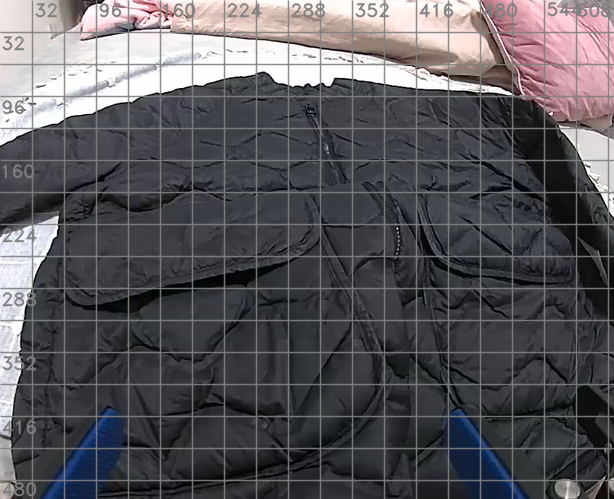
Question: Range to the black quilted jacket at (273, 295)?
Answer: 0.170 m

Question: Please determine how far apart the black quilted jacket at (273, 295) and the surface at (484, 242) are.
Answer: 0.162 m

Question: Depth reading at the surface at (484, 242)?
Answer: 0.250 m

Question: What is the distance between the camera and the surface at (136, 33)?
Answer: 0.879 m

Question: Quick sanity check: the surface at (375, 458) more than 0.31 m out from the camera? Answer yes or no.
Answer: no

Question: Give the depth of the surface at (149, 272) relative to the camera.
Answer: 0.178 m

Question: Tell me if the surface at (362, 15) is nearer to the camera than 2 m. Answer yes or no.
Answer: yes

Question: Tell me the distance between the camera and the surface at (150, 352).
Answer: 0.155 m

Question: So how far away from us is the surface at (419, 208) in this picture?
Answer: 0.253 m

